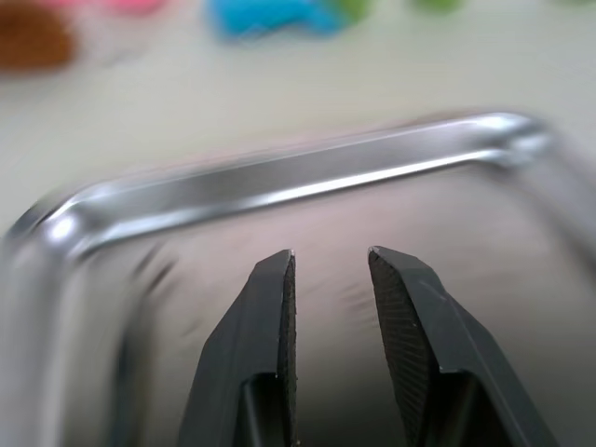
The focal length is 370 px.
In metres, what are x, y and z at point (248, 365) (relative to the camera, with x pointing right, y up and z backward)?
(-0.008, -0.024, -0.060)

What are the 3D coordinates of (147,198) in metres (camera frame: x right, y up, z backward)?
(-0.081, 0.013, -0.195)

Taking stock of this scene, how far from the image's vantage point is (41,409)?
0.138m

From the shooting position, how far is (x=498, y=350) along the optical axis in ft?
0.203

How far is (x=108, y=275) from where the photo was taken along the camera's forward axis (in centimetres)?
18.4

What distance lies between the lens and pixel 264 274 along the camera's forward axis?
0.082 m

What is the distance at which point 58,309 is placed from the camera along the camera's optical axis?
0.541ft

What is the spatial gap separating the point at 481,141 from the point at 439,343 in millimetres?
203

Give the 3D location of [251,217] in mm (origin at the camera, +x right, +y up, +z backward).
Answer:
(-27, 3, -207)

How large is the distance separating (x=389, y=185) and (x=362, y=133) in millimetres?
47

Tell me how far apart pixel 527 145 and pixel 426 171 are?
0.214 feet

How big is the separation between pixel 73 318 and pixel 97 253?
36 mm

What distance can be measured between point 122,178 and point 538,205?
237 millimetres

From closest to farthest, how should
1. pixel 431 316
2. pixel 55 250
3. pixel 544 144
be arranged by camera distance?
1. pixel 431 316
2. pixel 55 250
3. pixel 544 144

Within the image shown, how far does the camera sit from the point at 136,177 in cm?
19.3

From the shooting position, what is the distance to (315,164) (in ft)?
0.685

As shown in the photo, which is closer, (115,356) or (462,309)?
(462,309)

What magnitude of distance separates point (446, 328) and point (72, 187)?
0.197 m

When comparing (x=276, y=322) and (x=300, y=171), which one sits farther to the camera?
(x=300, y=171)

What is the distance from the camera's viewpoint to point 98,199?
0.189 meters

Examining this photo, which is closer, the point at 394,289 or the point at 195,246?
the point at 394,289

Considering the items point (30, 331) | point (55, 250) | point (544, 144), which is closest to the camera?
point (30, 331)

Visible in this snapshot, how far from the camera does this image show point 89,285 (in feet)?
0.588
